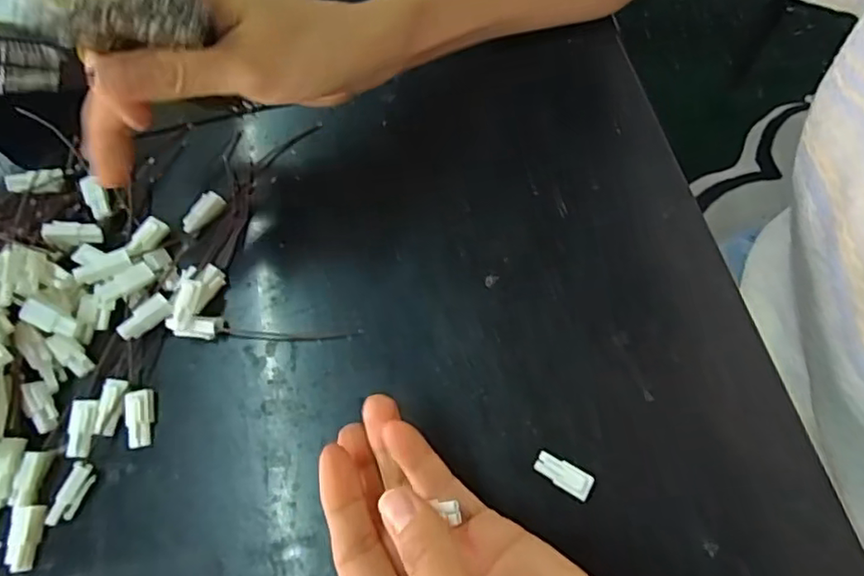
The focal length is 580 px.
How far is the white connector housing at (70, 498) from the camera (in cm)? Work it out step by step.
Opposite edges: (87, 462), (51, 527)
Actual size ≈ 3.3 cm
Size in the image = √((87 - 51)² + (527 - 462)²) = 74 px
Depth = focal length × actual size / size in the image = 580 × 3.3 / 74 = 25.9 cm
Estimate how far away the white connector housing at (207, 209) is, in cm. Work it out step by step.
Opposite edges: (219, 194), (186, 233)
Actual size ≈ 2.8 cm
Size in the image = √((219 - 186)² + (233 - 194)²) = 51 px
Depth = focal length × actual size / size in the image = 580 × 2.8 / 51 = 31.8 cm
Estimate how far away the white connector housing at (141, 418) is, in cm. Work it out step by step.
Opposite edges: (138, 389), (138, 448)
Actual size ≈ 2.8 cm
Size in the image = 448 - 389 = 59 px
Depth = focal length × actual size / size in the image = 580 × 2.8 / 59 = 27.5 cm
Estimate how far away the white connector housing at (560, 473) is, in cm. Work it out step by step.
Opposite edges: (537, 457), (591, 491)
Actual size ≈ 2.8 cm
Size in the image = √((591 - 537)² + (491 - 457)²) = 64 px
Depth = focal length × actual size / size in the image = 580 × 2.8 / 64 = 25.4 cm
